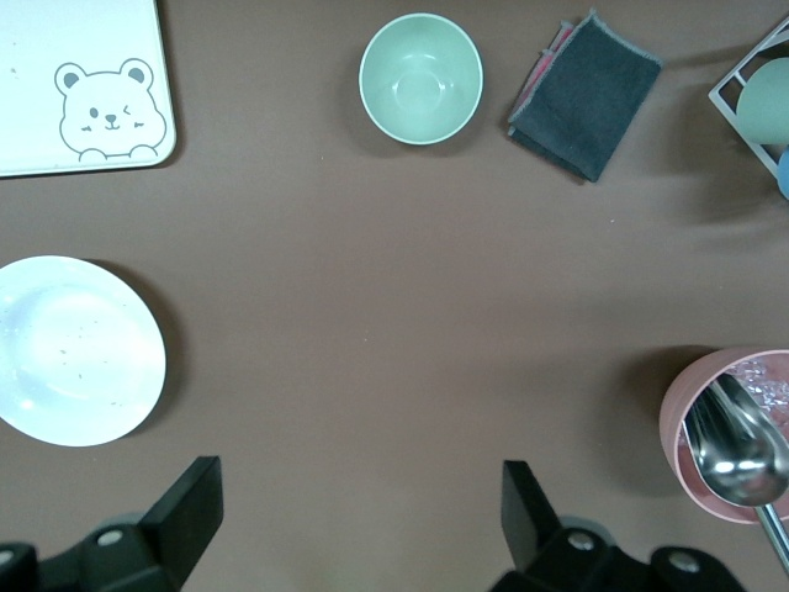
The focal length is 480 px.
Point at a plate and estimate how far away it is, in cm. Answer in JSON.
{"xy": [83, 363], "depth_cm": 56.6}
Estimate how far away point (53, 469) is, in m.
0.600
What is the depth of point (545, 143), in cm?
50.3
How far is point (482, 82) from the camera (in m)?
0.515
